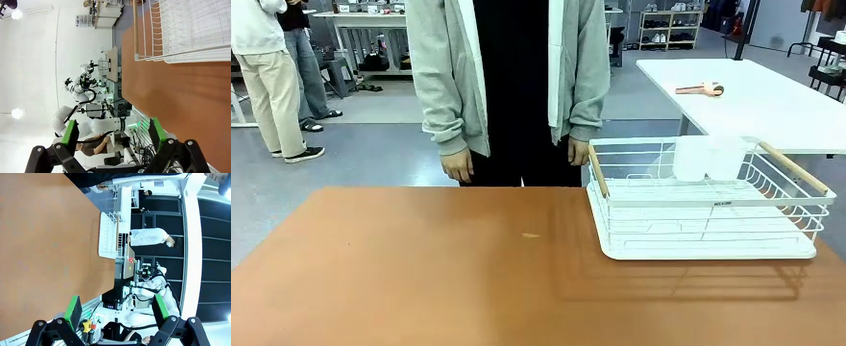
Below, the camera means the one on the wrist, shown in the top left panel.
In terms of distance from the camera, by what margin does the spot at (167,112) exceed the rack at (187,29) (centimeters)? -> 16.5 cm
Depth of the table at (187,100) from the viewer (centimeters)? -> 40.4 cm
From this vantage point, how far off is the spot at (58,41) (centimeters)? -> 350.2 cm
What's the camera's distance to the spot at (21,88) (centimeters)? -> 330.3 cm
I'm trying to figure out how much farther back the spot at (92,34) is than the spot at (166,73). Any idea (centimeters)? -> 323.4 cm
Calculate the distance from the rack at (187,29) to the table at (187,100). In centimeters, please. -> 24.7 cm
